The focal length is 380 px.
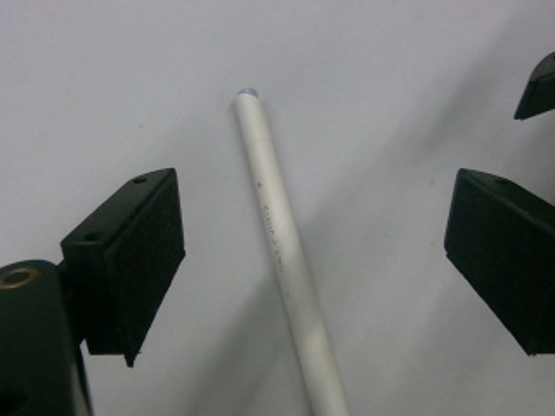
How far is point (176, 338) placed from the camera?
15.2 cm

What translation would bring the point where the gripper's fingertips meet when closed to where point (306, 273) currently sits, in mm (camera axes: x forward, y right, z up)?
(41, -1, -24)

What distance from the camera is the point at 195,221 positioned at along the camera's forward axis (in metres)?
0.17

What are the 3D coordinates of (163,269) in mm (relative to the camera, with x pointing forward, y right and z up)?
(94, -28, -15)

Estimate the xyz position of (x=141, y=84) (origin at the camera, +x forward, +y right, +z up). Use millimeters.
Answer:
(190, -68, 62)

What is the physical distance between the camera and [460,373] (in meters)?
0.15

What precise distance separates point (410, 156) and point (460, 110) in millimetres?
42

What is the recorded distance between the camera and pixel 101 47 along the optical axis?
7.69 inches

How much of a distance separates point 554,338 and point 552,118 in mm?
169

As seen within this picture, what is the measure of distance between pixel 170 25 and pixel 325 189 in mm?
123

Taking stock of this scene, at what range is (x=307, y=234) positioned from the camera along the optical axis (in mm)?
169

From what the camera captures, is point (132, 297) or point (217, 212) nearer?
point (132, 297)

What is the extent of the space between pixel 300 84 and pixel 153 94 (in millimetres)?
74

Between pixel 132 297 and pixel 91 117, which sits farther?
pixel 91 117

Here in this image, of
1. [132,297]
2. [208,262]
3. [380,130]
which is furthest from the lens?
[380,130]

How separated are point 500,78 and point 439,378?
0.529ft

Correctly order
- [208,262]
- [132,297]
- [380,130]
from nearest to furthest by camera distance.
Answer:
[132,297], [208,262], [380,130]

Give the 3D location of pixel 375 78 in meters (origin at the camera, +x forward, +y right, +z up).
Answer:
(0.199, 0.052, 0.069)

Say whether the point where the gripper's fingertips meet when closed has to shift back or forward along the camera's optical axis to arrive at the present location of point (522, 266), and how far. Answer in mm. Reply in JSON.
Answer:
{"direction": "back", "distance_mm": 33}

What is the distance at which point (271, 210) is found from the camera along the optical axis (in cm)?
16.0

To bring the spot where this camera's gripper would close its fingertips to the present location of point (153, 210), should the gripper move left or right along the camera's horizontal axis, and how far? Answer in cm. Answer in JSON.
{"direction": "left", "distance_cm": 4.2}

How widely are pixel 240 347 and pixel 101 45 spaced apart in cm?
16.5

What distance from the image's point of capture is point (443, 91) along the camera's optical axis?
0.20 m

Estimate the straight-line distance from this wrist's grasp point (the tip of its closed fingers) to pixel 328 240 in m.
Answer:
0.06

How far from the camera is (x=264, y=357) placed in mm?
151

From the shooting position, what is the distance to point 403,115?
0.631 feet
